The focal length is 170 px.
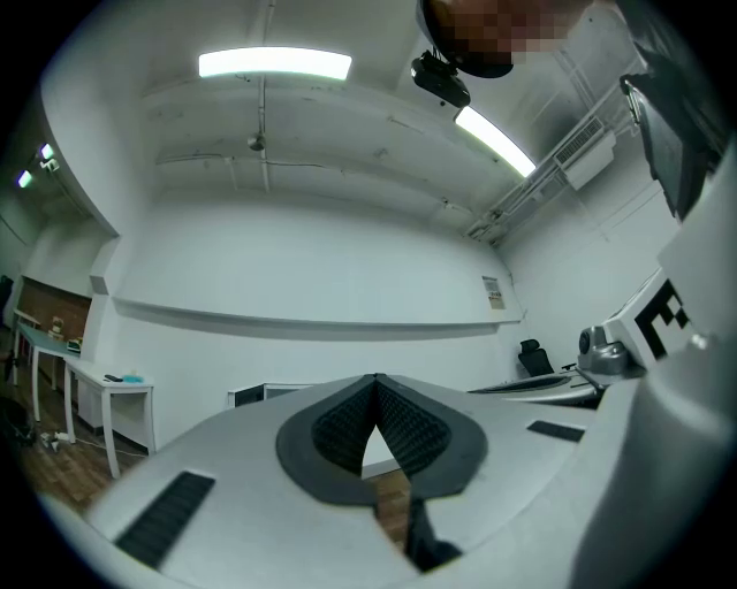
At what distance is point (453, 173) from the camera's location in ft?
5.553

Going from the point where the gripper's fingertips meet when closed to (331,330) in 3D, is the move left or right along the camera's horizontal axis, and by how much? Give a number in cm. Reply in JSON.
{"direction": "left", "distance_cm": 34.6}

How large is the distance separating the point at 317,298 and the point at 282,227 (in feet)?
2.704

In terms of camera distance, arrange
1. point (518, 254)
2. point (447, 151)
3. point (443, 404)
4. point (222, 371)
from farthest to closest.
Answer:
point (518, 254) > point (447, 151) > point (222, 371) > point (443, 404)

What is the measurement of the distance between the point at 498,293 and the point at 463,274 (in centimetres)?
72.2

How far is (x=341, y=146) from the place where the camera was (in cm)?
143.7

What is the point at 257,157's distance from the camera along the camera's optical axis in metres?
1.259

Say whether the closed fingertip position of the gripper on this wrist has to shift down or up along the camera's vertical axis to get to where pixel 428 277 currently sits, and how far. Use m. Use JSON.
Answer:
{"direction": "up", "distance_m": 0.244}

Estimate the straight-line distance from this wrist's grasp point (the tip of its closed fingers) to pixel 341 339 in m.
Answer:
1.435

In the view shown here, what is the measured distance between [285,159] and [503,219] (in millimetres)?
2957

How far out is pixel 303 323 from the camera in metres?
1.428

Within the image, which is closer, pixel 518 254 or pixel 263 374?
pixel 263 374

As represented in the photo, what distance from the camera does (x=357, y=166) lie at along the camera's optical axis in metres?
1.596

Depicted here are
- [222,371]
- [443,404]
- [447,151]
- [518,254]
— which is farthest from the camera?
[518,254]

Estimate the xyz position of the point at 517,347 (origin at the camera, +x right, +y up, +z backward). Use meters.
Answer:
(2.299, -0.828, -2.161)

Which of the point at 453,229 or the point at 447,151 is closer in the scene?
the point at 447,151

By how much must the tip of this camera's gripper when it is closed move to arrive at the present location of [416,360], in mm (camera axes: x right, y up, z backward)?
(449, -594, -1505)

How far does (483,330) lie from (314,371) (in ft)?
6.804

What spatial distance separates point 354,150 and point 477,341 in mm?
2611

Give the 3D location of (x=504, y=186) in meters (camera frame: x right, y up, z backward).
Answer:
(1.795, 1.440, -1.739)

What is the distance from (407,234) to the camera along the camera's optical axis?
2.017 m

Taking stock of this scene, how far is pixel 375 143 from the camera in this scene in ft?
4.660

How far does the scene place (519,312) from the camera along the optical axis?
227.8cm

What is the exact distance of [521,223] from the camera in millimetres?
2197

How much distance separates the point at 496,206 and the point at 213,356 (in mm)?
3517

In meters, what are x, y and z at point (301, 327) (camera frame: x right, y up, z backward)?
(-0.584, -0.277, -1.411)
